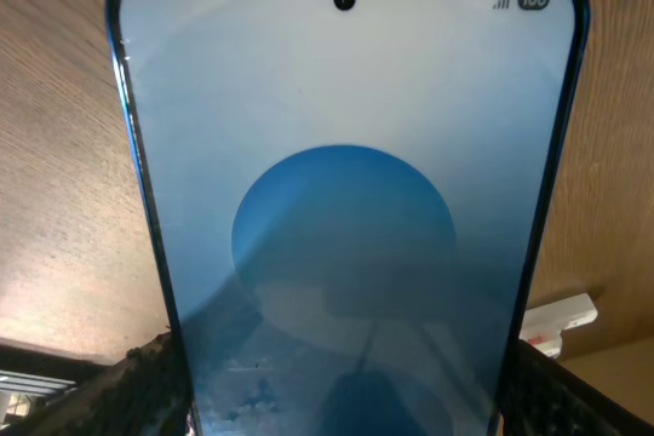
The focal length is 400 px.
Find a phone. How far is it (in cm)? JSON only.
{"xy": [345, 122], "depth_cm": 6.8}
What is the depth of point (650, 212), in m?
0.36
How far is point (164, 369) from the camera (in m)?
0.08
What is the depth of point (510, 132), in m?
0.07
